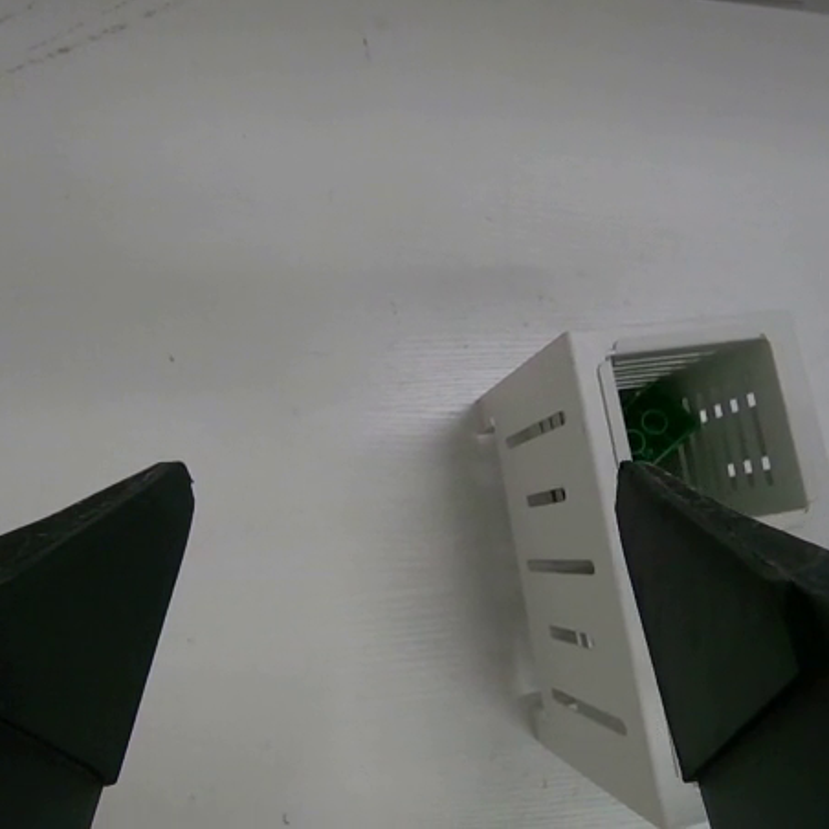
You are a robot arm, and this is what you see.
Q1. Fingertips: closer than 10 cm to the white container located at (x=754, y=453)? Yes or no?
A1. no

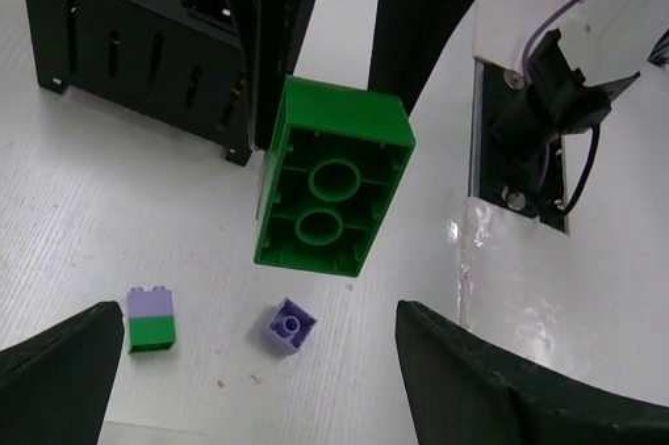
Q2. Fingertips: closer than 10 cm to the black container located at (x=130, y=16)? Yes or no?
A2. no

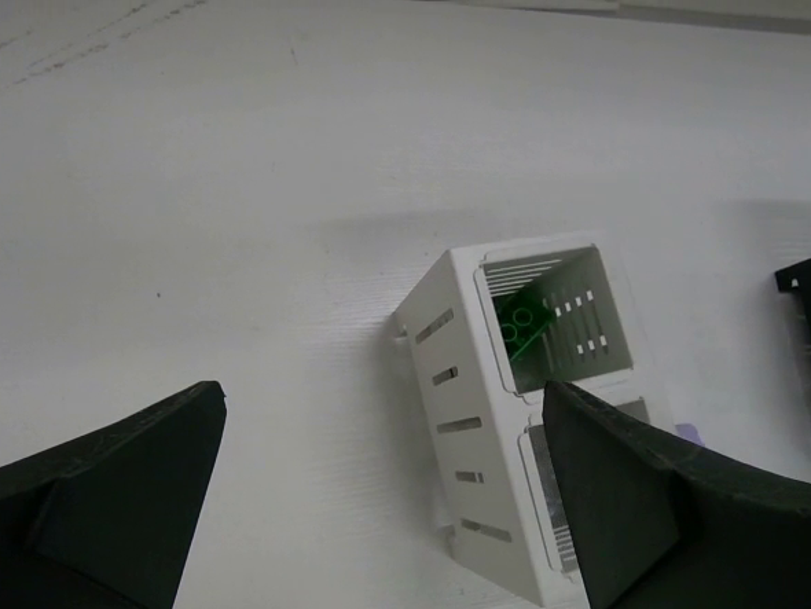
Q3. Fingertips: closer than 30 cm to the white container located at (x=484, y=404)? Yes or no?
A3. yes

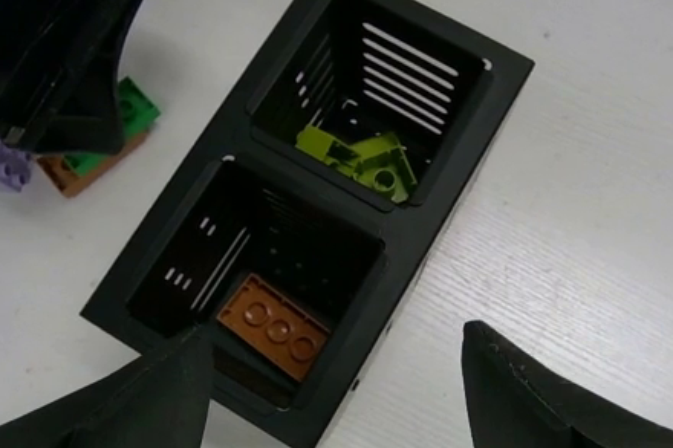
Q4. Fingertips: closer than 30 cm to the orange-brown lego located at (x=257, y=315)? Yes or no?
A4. yes

